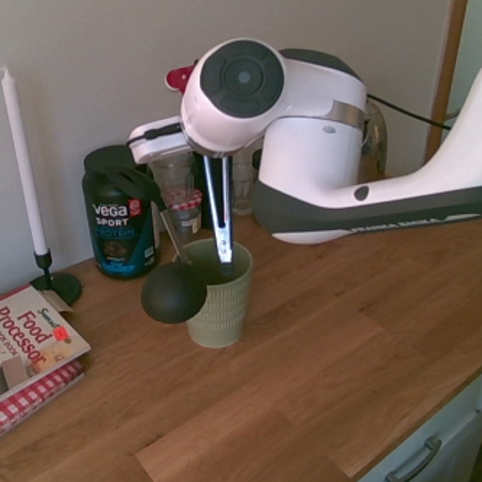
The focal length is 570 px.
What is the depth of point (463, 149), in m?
0.43
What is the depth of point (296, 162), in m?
0.53
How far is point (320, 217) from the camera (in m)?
0.52
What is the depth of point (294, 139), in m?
0.53
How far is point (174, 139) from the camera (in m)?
0.66
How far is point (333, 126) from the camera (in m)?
0.53
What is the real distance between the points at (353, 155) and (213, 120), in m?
0.14
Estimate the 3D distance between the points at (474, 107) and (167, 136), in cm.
33.9
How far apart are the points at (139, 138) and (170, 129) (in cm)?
3.5
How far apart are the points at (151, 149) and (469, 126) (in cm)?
34.8
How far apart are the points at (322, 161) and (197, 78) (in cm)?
13.6
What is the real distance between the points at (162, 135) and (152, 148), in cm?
2.3
